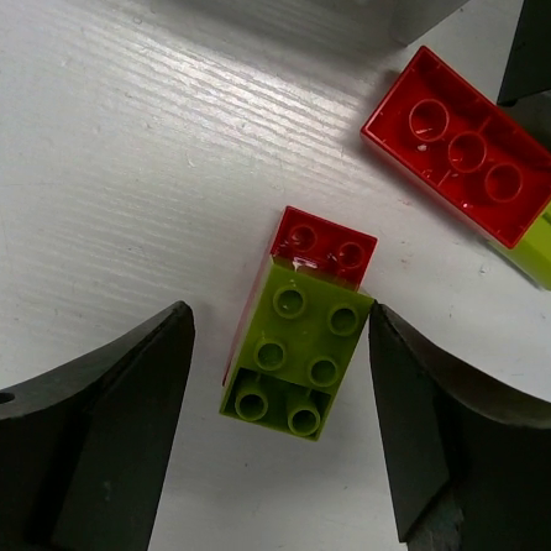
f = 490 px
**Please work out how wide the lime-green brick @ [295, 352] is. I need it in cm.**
I'd estimate 3.1 cm.

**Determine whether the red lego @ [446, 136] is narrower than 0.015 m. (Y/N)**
N

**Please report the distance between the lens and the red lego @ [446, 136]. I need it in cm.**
Roughly 15.3 cm.

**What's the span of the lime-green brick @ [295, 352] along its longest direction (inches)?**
Maybe 1.8 in.

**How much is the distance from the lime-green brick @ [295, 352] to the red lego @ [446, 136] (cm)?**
approx 8.3 cm

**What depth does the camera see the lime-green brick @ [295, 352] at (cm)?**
It's 13.9 cm away.

